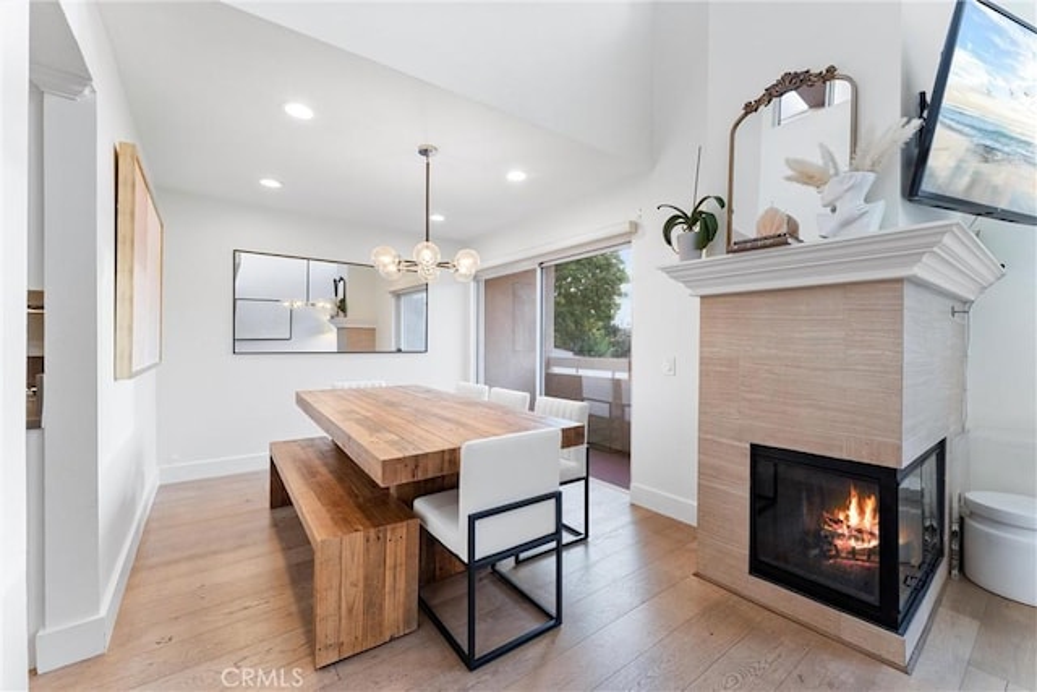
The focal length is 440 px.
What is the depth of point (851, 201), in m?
1.721
